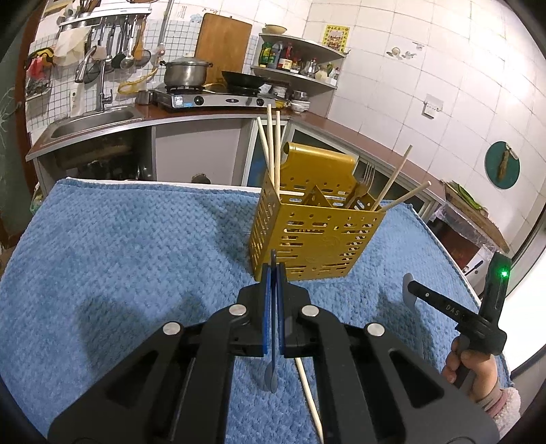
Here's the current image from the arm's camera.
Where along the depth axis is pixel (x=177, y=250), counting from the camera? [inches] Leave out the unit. 11.0
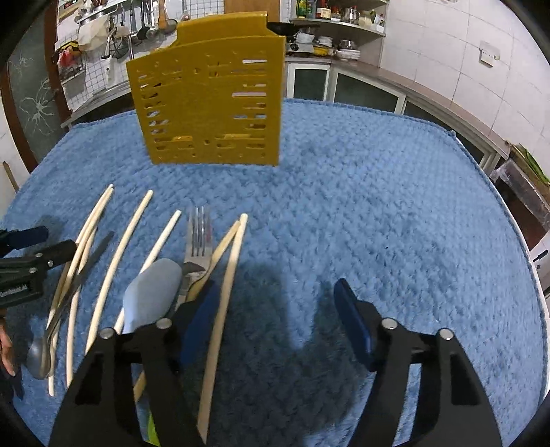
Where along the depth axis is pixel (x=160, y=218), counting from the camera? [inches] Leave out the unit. 6.4
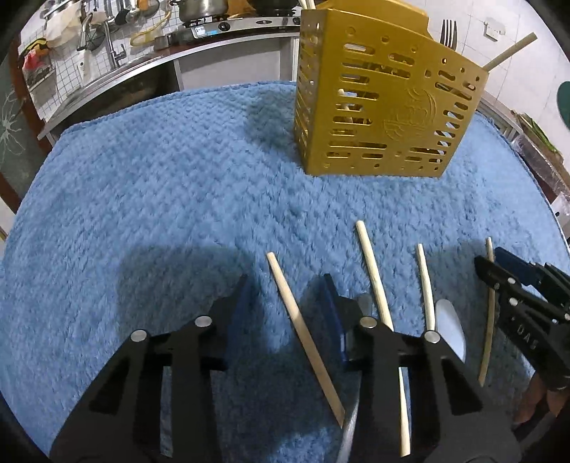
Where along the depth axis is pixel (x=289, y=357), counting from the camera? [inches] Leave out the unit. 4.1
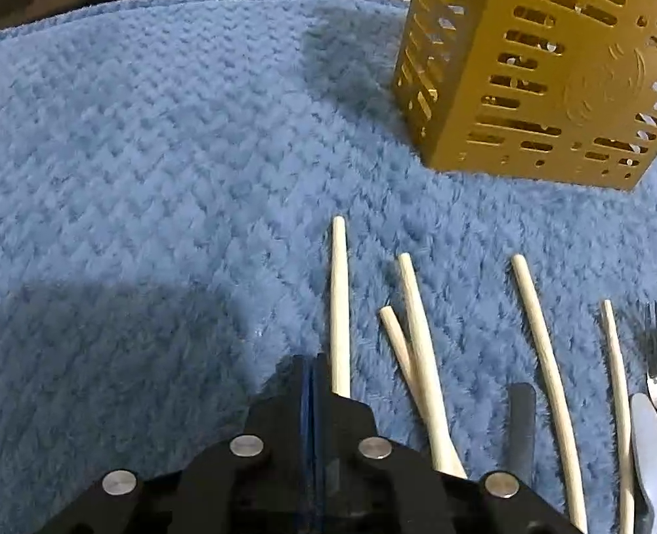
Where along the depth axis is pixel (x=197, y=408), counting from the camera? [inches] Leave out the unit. 4.5
